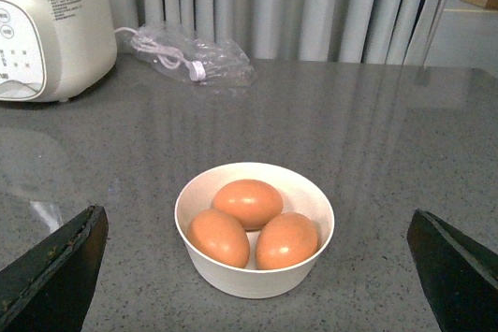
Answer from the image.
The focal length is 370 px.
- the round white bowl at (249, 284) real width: 0.116 m.
